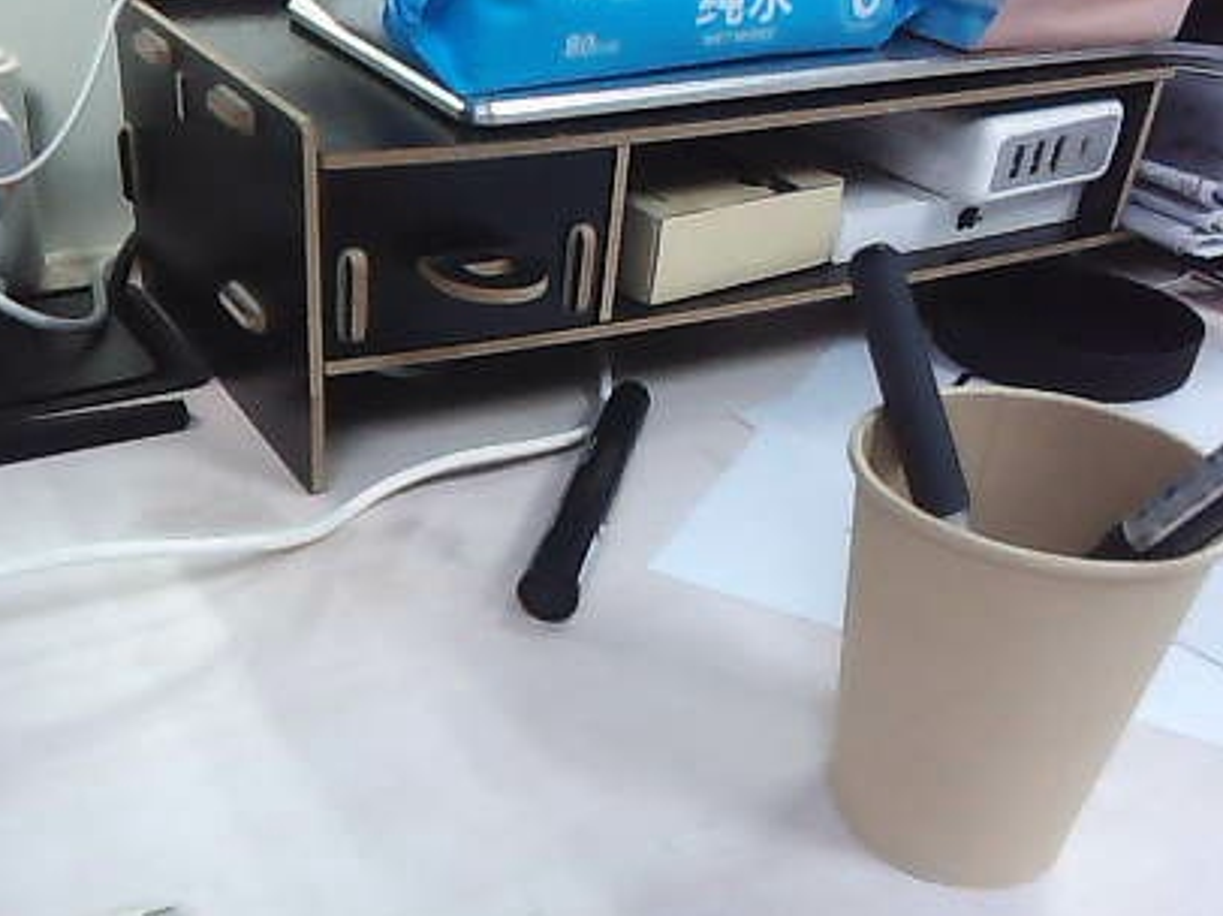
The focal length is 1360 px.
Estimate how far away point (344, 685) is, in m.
0.360
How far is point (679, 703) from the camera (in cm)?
35.8
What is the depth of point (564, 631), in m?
0.383
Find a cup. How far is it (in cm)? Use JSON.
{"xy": [998, 652], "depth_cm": 26.8}
